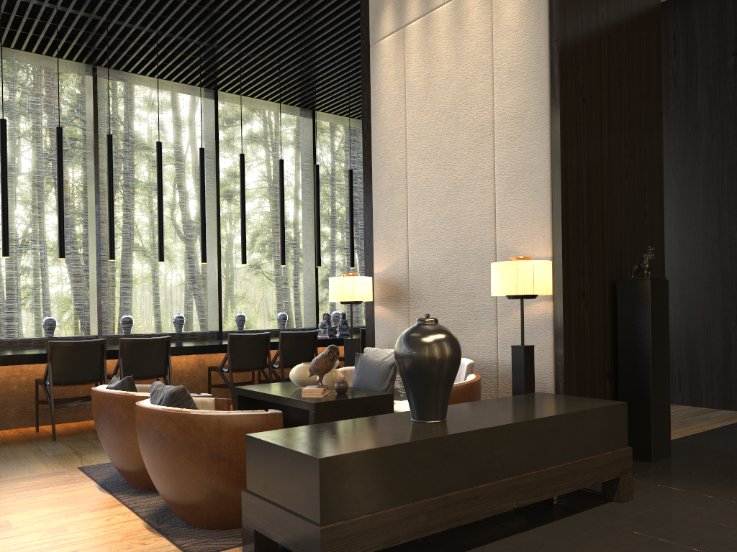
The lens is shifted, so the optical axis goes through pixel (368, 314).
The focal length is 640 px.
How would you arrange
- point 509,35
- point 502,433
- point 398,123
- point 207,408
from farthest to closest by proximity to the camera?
1. point 398,123
2. point 509,35
3. point 207,408
4. point 502,433

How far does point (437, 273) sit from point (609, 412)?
204 centimetres

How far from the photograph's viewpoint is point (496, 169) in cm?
452

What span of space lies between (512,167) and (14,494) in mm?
3756

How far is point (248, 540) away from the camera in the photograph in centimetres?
265

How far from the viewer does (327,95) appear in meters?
8.64

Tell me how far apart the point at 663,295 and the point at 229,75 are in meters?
5.80

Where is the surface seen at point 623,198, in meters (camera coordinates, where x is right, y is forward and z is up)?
(1.80, 4.49, 0.81)

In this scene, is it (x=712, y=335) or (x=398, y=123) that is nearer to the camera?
(x=398, y=123)

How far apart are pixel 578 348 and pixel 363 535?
239cm

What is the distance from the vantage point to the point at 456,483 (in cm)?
263

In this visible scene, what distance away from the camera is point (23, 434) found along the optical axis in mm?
5566

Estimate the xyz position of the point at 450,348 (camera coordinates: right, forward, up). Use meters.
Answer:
(0.36, 2.83, -0.16)

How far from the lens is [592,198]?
14.0ft

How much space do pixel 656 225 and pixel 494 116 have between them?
1470 mm

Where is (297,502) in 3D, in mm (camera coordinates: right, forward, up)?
(-261, 2348, -695)

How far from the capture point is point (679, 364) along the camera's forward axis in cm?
654

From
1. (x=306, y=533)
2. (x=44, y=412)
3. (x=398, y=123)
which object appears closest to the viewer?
(x=306, y=533)

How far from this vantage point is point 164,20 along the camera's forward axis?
630 centimetres

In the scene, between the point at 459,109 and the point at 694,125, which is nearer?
the point at 459,109

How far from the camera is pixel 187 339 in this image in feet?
26.7

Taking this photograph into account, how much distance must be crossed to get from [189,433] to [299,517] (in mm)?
814

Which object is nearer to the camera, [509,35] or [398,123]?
[509,35]
